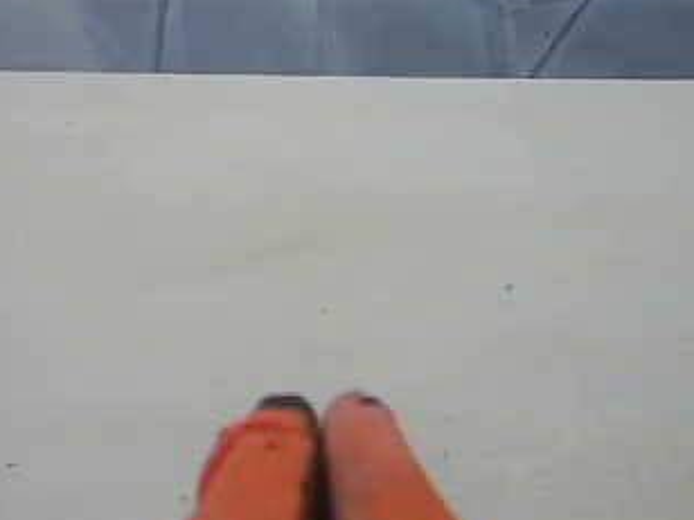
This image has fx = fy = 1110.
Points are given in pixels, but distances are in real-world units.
Straight-line distance, pixel <679, 230> to pixel <431, 284>? 5.4 inches
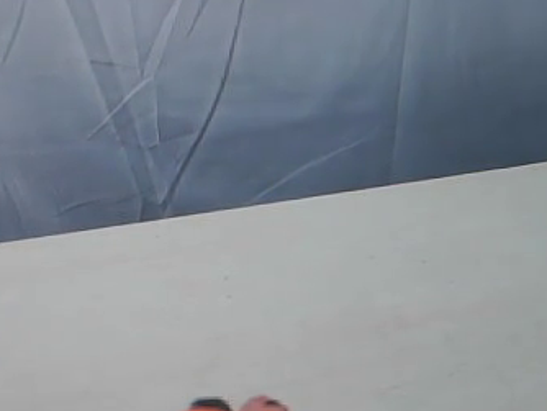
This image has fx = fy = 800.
Straight-line distance, pixel <110, 293> to pixel <424, 92>? 16.3 inches
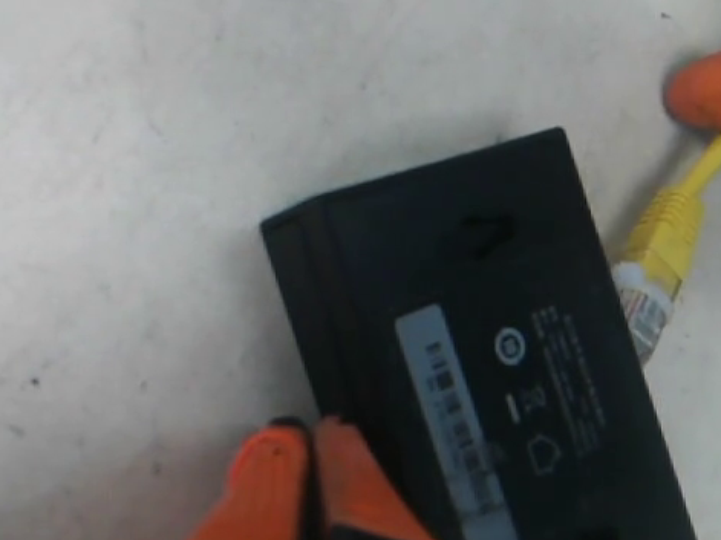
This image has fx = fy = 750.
Straight-line distance, pixel <548, 482> to pixel <112, 184>? 3.2 inches
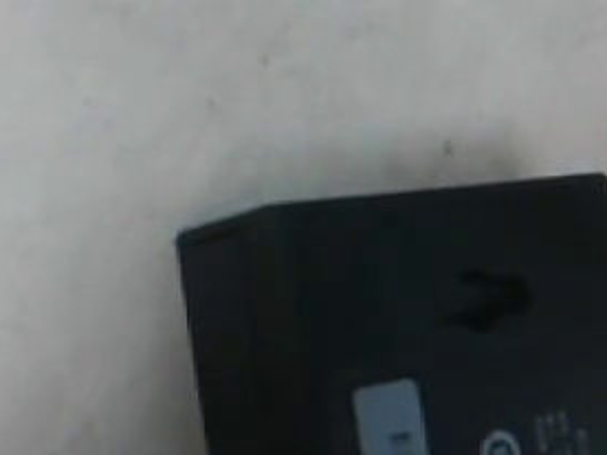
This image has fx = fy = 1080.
Straight-line distance, pixel <517, 379> to pixel <210, 150>? 1.9 inches
